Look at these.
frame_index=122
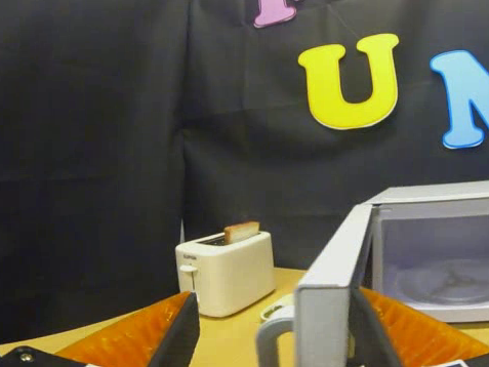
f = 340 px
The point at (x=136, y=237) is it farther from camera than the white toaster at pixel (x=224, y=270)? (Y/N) Y.
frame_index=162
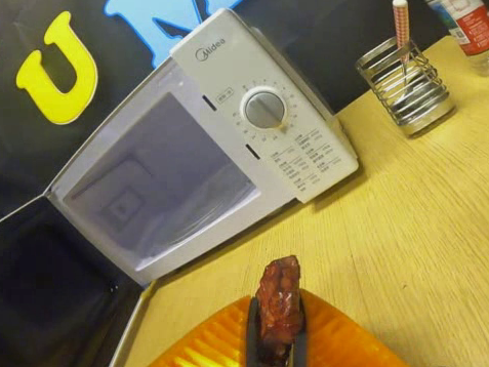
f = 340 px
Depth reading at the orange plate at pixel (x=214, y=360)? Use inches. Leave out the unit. 3.6
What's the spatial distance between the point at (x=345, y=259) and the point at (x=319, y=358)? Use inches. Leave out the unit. 6.6
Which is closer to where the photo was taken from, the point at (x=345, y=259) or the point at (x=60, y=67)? point at (x=345, y=259)
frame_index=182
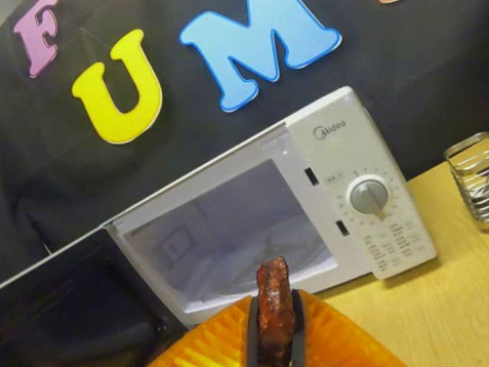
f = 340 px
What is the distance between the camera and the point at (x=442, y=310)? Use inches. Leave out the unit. 9.9
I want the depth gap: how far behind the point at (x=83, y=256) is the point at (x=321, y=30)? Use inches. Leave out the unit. 11.0
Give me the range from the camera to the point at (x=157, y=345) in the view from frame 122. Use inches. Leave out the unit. 4.1
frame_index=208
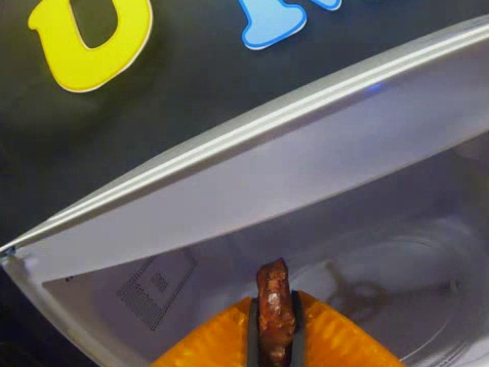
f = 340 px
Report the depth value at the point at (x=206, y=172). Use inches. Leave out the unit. 4.3
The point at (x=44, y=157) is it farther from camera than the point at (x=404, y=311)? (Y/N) Y.
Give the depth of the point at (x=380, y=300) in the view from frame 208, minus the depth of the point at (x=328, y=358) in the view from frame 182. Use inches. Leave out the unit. 7.1
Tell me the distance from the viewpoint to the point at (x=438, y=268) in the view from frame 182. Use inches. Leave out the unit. 12.3
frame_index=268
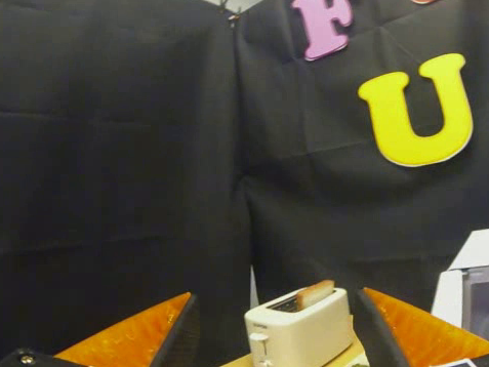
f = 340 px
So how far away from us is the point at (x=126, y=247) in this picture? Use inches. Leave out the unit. 33.0
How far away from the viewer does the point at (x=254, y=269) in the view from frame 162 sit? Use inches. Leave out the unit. 13.1
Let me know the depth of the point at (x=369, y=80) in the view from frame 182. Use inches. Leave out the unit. 25.3
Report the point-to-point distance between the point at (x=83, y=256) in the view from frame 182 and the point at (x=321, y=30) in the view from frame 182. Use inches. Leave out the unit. 27.0
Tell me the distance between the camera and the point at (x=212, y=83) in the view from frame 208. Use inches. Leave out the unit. 20.4
